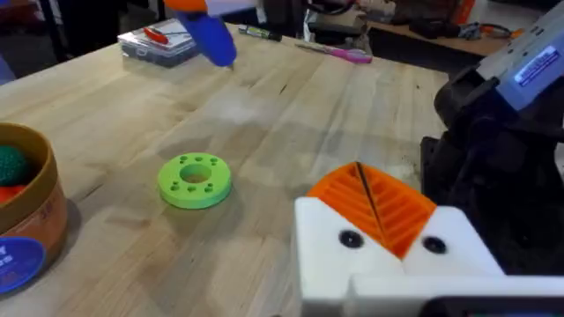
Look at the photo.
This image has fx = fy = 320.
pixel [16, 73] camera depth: 2276mm
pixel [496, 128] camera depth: 360mm
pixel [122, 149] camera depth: 447mm
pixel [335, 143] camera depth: 524mm
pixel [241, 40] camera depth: 870mm
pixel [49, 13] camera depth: 2298mm
